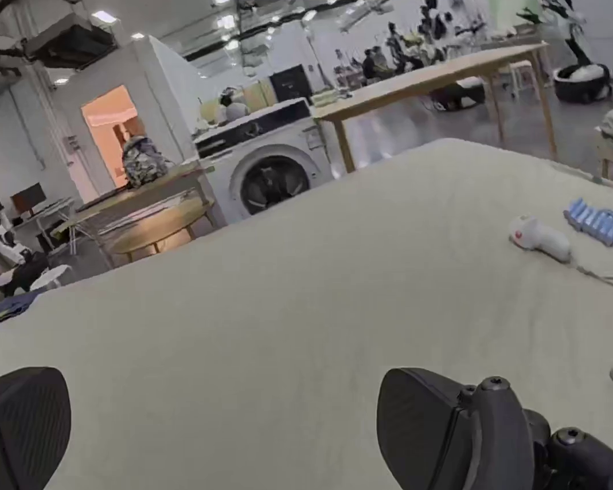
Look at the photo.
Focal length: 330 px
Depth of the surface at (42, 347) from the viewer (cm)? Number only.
64.8
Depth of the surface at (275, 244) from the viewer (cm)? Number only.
83.2
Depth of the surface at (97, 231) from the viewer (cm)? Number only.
166.8
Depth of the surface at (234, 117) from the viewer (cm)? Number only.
573.0
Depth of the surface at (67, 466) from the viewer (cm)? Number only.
32.5
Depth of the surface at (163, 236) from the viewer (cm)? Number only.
168.5
